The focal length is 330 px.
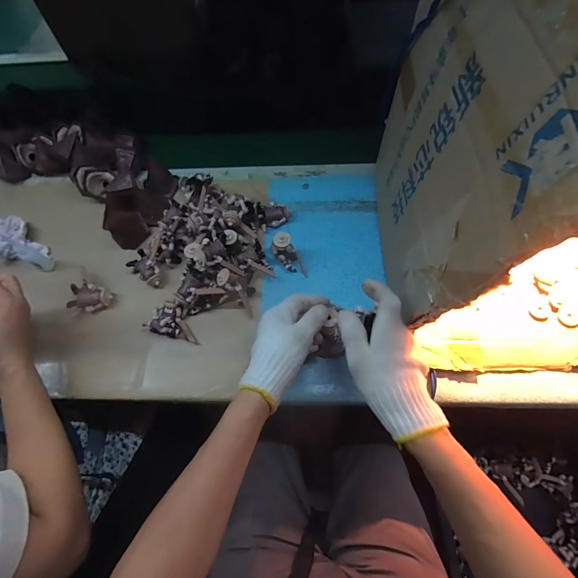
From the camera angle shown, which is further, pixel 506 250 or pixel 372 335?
pixel 372 335

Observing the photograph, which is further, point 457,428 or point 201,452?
point 457,428

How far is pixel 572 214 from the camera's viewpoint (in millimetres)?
194

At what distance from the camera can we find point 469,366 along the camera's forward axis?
455mm

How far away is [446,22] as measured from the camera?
0.33m

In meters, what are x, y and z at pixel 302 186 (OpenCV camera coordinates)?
(0.026, -0.194, 0.623)

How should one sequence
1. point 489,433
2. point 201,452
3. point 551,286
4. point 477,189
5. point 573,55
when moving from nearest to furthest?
point 573,55 < point 477,189 < point 201,452 < point 551,286 < point 489,433

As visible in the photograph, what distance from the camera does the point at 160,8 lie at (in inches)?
30.31

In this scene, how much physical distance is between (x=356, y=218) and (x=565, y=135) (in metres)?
0.38

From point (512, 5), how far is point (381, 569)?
650mm

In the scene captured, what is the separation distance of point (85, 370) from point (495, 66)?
1.969 feet

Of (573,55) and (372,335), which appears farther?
(372,335)

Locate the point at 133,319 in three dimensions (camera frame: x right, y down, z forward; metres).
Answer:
(-0.249, 0.049, 0.529)

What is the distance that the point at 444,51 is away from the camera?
33.7 cm

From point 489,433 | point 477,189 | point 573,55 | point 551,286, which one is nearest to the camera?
point 573,55

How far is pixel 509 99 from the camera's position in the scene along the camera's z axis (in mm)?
254

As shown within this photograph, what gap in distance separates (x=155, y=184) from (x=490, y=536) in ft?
2.21

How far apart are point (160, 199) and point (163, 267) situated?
15.1 cm

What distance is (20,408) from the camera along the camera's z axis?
39.3cm

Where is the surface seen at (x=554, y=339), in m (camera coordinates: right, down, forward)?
(0.373, 0.071, 0.464)

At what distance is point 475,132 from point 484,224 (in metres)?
0.09

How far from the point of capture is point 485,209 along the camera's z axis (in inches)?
10.80

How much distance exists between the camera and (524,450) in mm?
650
